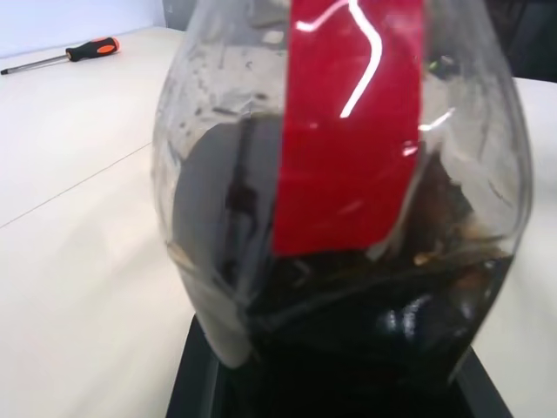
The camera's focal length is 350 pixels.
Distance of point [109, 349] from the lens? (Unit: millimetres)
161
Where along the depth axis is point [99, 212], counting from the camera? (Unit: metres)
0.244
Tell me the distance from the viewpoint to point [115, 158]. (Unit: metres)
0.305
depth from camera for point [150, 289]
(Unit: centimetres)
19.0
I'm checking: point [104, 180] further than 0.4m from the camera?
no
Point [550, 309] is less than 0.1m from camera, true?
no
